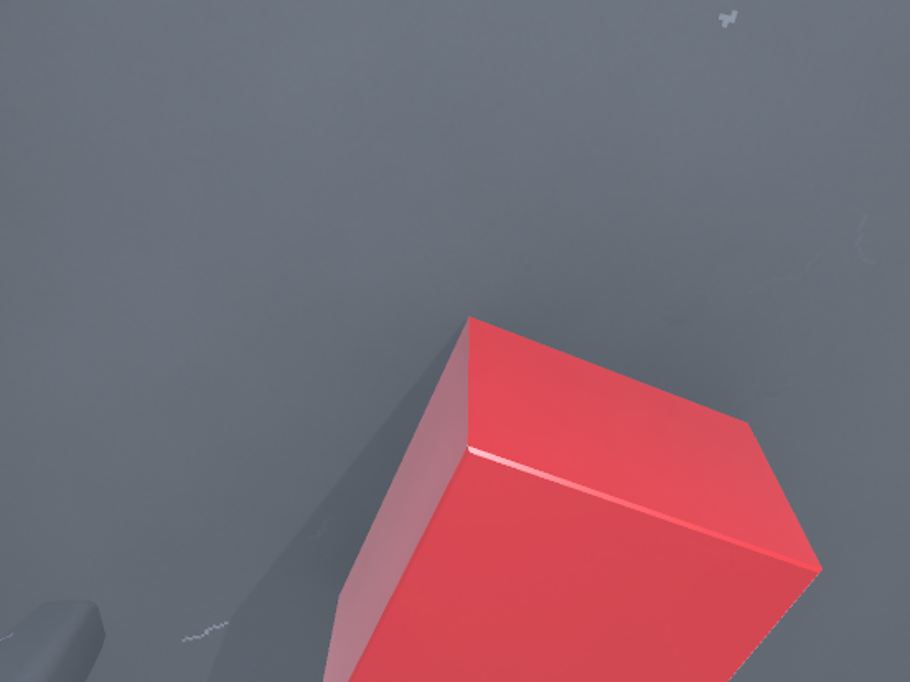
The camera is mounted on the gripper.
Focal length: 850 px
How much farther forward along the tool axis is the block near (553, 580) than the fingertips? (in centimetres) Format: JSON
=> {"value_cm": 0.6}
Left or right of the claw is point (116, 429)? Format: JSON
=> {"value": "left"}
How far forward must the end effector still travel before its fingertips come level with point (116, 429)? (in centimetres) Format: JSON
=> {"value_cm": 3.7}
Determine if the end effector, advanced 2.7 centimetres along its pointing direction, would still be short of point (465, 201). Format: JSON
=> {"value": true}
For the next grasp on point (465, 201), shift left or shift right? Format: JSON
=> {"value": "left"}
